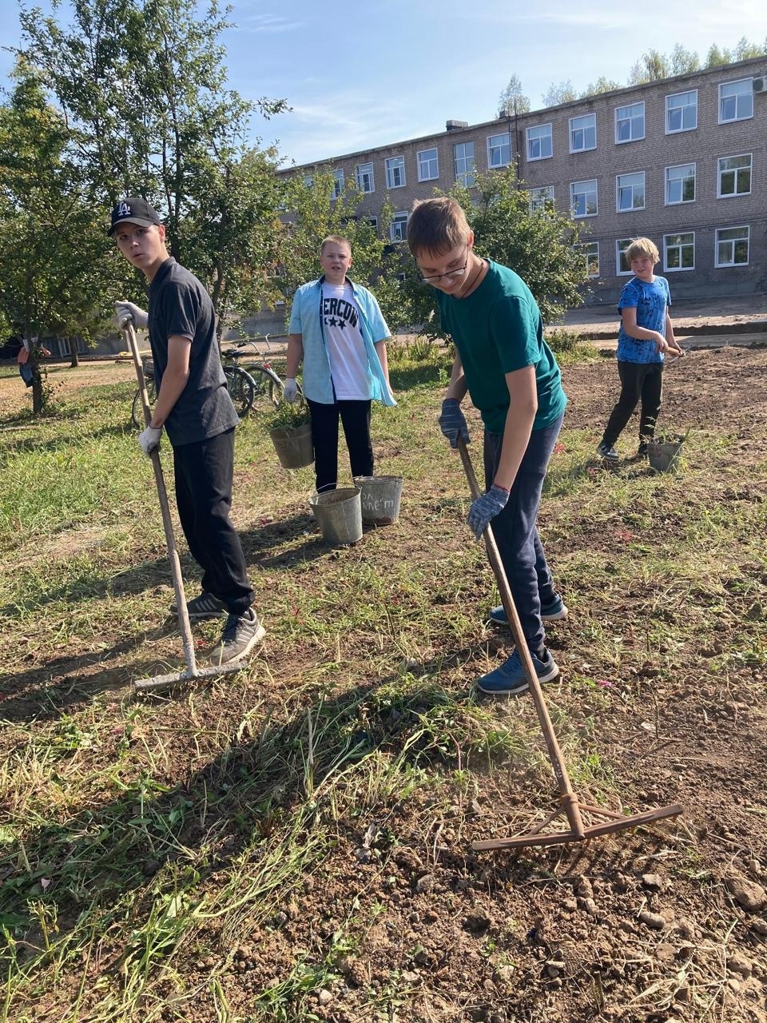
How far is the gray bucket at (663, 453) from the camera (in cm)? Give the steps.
Endpoints: (647, 451), (681, 451)
True span: about 26.9 cm
Apparent span = 681 - 647 = 34 px
Focal length: about 690 px
Depth = focal length * true span / apparent span = 690 * 26.9 / 34 = 545.9 cm
